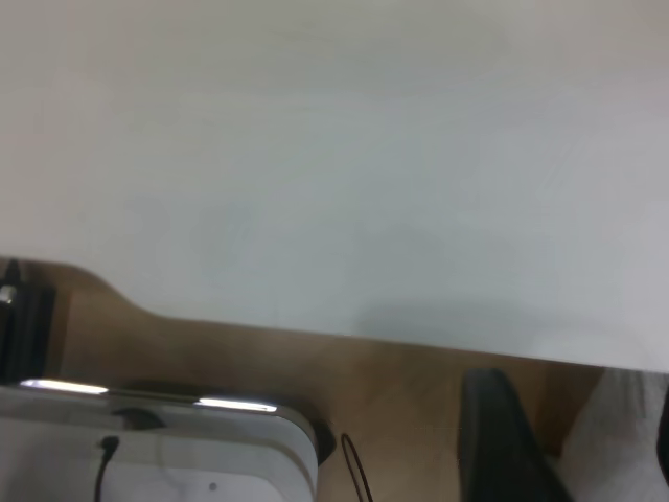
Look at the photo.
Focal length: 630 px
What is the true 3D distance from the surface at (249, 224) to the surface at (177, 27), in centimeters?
Looks like 12.7 cm.
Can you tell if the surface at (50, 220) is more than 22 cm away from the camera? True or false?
true
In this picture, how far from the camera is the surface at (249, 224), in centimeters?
Roughly 38.0 cm from the viewpoint.
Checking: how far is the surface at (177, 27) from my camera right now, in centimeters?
Its depth is about 38.8 cm.
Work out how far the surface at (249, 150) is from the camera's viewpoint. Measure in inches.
Approximately 15.1 in.
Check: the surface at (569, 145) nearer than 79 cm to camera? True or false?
true
